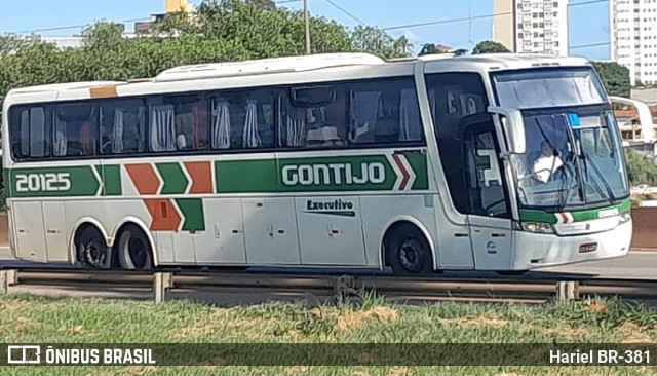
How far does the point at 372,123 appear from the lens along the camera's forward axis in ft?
62.4

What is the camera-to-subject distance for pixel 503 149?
17.5 metres

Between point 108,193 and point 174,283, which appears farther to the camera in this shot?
point 108,193

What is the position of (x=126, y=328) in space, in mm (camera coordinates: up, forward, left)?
(-1484, 13555, 2136)

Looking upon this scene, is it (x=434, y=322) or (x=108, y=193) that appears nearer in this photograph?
(x=434, y=322)

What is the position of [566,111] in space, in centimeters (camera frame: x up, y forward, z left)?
(107, 1795, -333)

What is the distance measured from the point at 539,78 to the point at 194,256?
6857mm

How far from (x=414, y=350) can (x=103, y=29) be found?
200 ft

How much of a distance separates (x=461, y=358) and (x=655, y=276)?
11040 millimetres

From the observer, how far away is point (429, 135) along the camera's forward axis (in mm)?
18422

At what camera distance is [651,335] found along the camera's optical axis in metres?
11.9

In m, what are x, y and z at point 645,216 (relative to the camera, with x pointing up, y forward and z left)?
(-0.59, 26.88, -6.65)

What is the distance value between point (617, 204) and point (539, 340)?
6.92 m

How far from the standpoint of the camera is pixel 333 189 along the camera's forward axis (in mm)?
19594

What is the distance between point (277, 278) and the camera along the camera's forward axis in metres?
16.3

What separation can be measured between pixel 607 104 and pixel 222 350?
899cm

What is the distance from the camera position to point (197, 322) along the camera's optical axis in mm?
13992

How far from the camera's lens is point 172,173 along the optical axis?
21484mm

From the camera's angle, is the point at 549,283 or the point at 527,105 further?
the point at 527,105

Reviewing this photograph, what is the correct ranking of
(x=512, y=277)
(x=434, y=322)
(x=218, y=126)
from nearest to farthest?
(x=434, y=322) < (x=512, y=277) < (x=218, y=126)

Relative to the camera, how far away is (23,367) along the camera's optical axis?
35.4 ft

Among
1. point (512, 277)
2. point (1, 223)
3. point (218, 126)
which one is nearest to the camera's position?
point (512, 277)

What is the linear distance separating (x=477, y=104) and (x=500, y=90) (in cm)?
37
